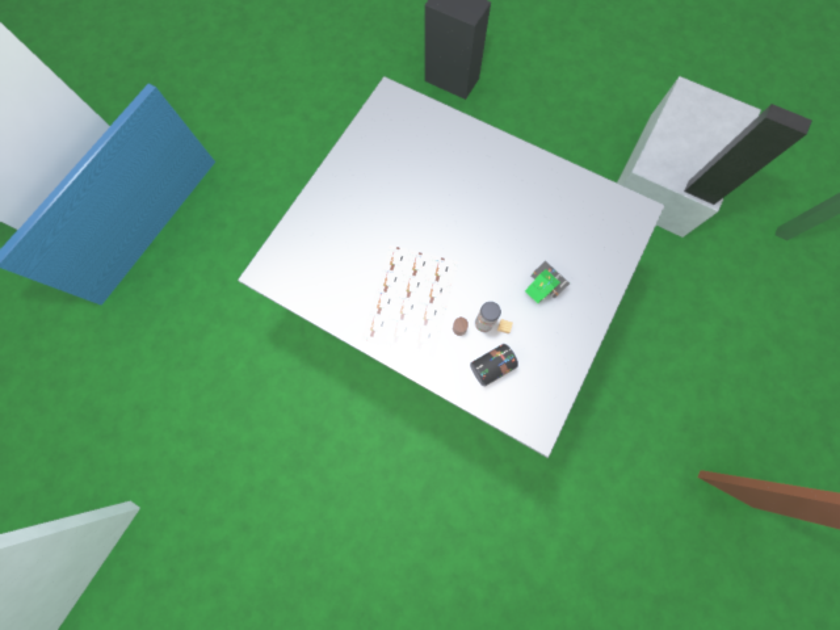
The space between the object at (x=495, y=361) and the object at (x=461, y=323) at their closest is 7.7 centimetres.
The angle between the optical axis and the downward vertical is 15°.
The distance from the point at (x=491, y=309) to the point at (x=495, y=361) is 13.7 centimetres.
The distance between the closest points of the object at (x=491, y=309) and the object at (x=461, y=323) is 2.2 centimetres.
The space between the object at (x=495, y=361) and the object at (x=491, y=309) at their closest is 5.0 centimetres.
